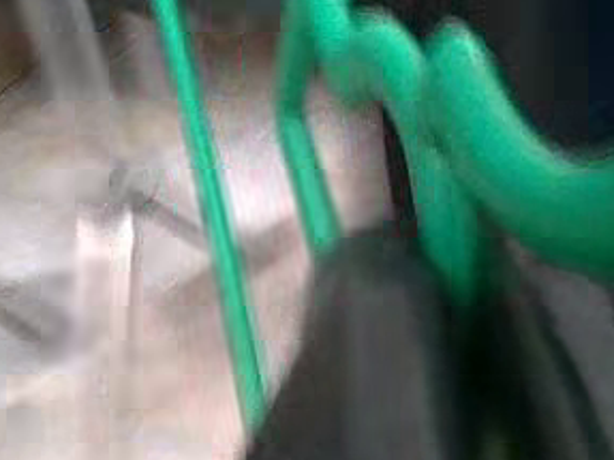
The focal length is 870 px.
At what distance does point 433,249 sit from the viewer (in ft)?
0.252

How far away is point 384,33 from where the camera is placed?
0.087 m

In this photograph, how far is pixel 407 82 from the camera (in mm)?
79

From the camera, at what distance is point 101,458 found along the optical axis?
1.018 metres

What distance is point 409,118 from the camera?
7.8 cm

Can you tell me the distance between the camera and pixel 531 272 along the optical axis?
0.221 ft
